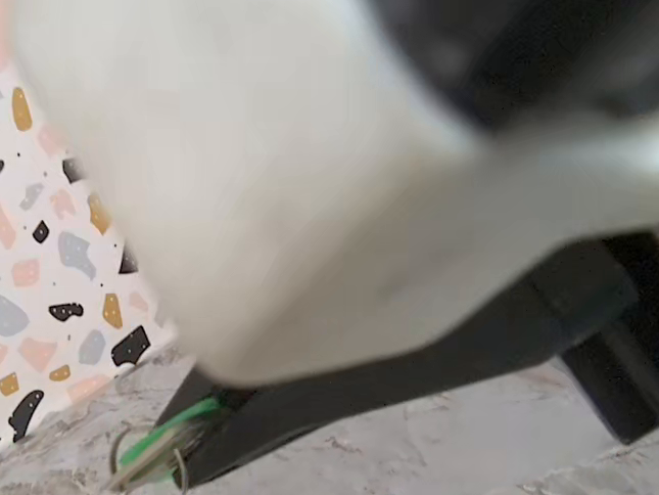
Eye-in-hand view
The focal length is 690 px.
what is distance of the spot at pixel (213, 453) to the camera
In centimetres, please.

12.9 cm

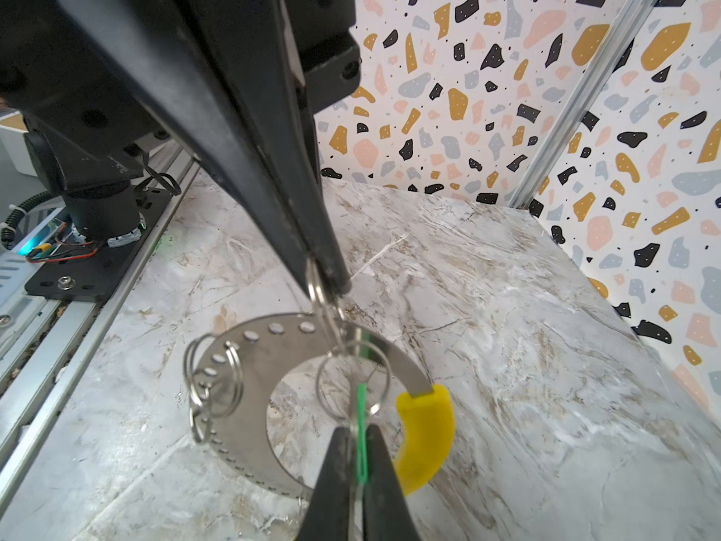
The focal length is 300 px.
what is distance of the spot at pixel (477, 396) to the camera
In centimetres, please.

33.8 cm

